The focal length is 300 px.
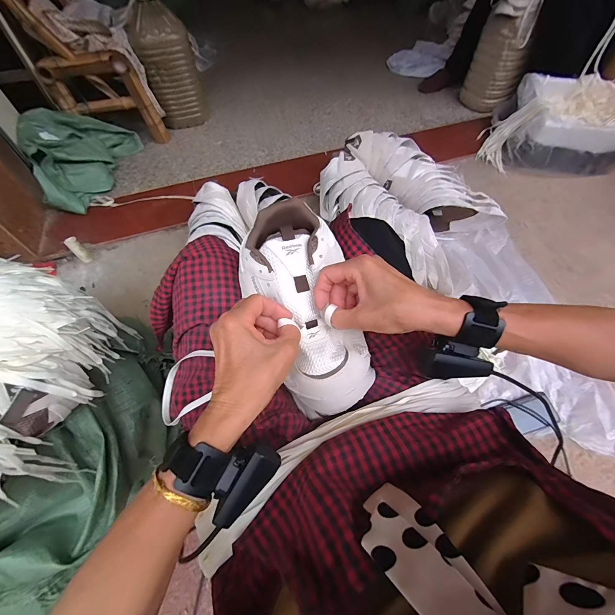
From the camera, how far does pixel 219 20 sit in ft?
6.894

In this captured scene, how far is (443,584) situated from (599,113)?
1.440 m

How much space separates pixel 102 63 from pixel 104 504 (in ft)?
3.981

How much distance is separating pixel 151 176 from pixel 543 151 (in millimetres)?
1325

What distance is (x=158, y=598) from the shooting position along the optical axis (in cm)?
21.7

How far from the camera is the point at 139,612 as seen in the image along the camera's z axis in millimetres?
201

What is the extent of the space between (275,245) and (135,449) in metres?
0.460

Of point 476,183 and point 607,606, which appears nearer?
point 607,606

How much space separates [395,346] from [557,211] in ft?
3.333

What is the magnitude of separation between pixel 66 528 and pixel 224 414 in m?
0.406

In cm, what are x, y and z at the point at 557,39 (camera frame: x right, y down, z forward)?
(88.7, -94.8, 105.5)

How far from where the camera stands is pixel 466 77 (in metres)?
1.185

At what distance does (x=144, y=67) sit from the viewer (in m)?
1.048

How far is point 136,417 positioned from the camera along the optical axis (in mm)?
548

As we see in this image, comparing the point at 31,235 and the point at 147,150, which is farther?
the point at 147,150

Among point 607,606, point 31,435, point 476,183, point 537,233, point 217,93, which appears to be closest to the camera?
point 607,606

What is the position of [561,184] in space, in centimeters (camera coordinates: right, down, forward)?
(86.4, -41.9, 101.4)

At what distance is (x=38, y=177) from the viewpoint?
35.02 inches

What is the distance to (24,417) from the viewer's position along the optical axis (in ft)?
1.074

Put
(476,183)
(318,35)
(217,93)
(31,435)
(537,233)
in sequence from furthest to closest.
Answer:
(318,35)
(217,93)
(476,183)
(537,233)
(31,435)

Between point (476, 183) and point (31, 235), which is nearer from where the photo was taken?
point (31, 235)

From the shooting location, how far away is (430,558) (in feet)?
0.581

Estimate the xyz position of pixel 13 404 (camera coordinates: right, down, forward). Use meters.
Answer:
(-0.315, 0.104, 0.320)
